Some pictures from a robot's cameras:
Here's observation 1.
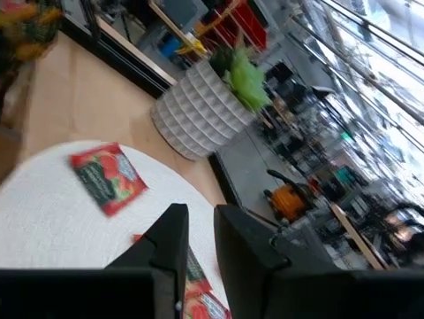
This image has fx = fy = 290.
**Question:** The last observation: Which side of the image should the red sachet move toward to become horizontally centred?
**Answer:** Right.

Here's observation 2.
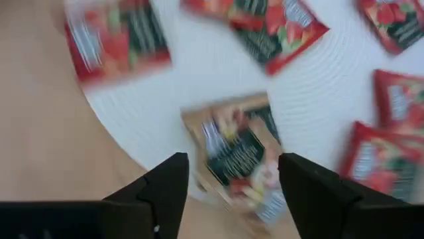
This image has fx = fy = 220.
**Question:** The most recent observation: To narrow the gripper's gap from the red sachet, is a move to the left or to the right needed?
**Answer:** Right.

